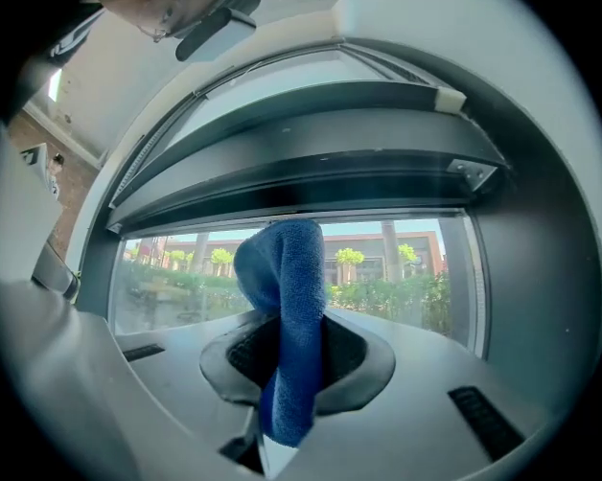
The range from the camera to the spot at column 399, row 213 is 154 mm.
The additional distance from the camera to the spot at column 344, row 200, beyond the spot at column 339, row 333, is 85 mm.
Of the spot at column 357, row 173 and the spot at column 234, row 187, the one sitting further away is the spot at column 234, row 187.
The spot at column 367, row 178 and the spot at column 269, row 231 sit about 115 mm from each other.
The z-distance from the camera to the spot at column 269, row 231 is 104 mm.
